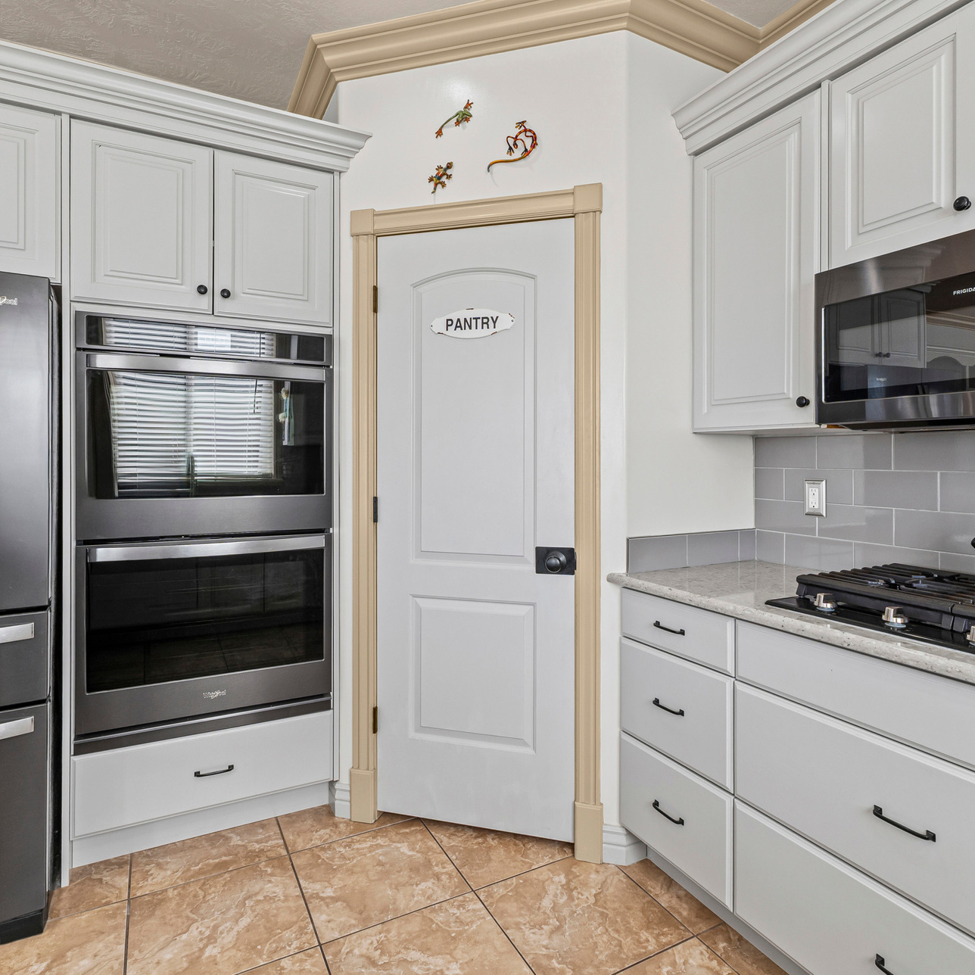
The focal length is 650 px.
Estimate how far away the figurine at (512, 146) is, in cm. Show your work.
Endpoints: (525, 122), (487, 172)
Real size ≈ 20.8 cm
Size in pixels = √((525 - 487)² + (172 - 122)²) = 63 px
Distance from the camera = focal length · real size / size in pixels = 650 · 20.8 / 63 = 214.6 cm
